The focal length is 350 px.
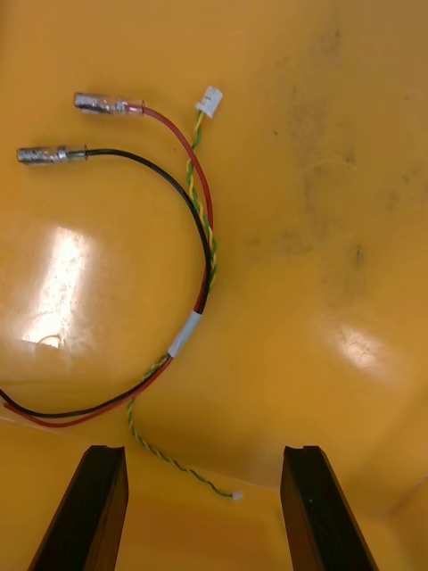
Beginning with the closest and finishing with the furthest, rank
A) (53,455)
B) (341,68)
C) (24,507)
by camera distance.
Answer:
(341,68) → (24,507) → (53,455)

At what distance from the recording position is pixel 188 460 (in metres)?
0.183

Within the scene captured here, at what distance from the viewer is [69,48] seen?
0.361ft

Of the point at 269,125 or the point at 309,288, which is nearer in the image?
the point at 269,125

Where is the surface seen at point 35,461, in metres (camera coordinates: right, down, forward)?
(-0.077, 0.080, 0.157)

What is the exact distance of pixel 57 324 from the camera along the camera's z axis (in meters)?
0.149

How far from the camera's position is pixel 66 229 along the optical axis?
0.134 meters

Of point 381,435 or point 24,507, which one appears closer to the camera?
point 24,507

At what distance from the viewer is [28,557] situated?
12.7 centimetres

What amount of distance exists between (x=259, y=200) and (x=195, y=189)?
24mm

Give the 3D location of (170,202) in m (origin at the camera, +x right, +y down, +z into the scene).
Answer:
(-0.013, -0.031, 0.131)

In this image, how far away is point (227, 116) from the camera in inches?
4.71

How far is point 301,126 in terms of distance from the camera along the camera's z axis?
12.1cm

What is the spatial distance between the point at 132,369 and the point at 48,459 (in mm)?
57

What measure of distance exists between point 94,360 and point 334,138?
13.2cm

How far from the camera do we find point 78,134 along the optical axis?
0.120 m

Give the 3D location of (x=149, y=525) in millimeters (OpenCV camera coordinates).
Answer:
(-25, 105, 153)

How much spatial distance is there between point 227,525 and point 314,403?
7.1 centimetres

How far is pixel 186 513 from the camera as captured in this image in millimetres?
164

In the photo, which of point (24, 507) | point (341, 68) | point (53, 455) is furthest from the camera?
point (53, 455)

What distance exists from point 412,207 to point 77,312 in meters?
0.140

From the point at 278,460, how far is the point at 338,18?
19.2 cm

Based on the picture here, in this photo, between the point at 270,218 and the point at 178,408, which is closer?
the point at 270,218
